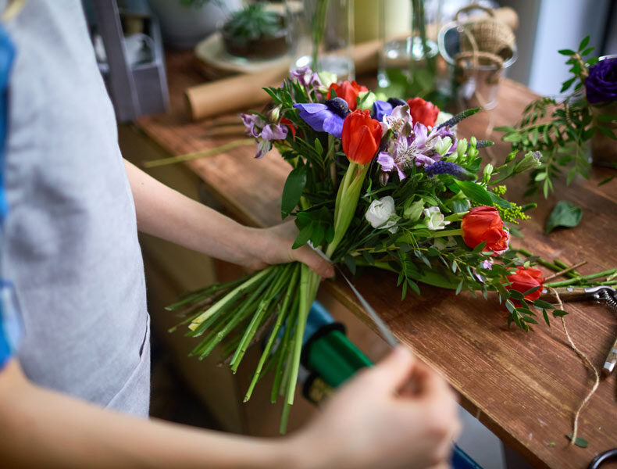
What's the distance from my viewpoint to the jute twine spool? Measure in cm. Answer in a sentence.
The jute twine spool appears at a camera distance of 120.4 cm.
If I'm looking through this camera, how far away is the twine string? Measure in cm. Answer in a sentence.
The twine string appears at a camera distance of 86.2 cm.
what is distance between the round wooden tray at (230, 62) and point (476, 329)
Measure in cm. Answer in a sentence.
The distance of the round wooden tray at (230, 62) from point (476, 329) is about 73.0 cm.
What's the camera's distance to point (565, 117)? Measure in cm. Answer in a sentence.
Relative to the camera, point (565, 117) sits at a depth of 107.8 cm.
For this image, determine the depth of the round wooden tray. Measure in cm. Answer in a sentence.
The z-distance from the camera to the round wooden tray is 141.4 cm.
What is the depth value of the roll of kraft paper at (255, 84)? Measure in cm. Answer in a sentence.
Along the camera's viewing axis, the roll of kraft paper at (255, 84) is 130.3 cm out.
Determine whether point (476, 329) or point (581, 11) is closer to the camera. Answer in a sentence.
Of point (476, 329) and point (581, 11), nearest the camera position is point (476, 329).
